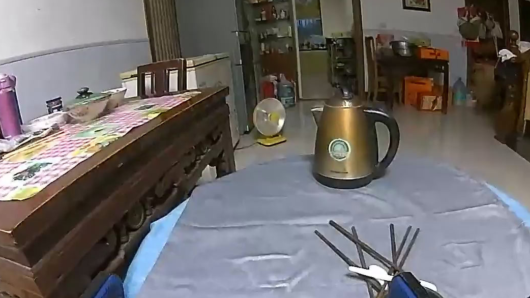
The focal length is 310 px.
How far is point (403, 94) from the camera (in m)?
3.964
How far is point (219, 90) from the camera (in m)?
1.085
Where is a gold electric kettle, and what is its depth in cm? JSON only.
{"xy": [345, 155], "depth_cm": 70.7}
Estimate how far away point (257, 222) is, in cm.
64.0
